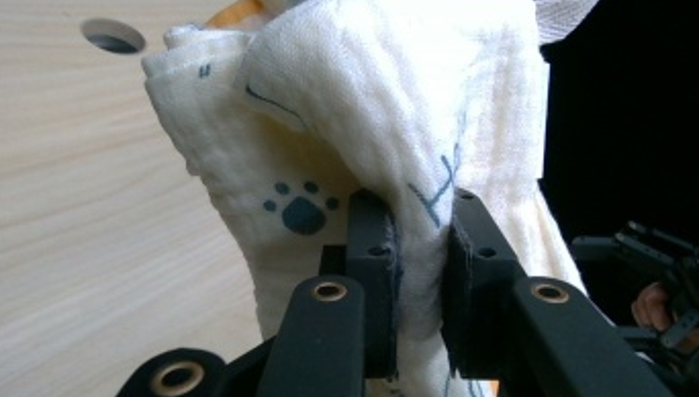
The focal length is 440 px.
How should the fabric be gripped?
Pinch a fold firmly, without snagging it.
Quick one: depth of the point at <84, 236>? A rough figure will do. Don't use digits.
eleven inches
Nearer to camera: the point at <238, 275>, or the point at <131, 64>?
the point at <238, 275>
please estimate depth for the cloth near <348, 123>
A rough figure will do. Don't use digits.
three inches
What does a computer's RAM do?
Temporarily holds data in use.
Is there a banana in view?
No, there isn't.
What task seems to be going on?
A robotic gripper is picking up or folding a white cloth with dark printed designs.
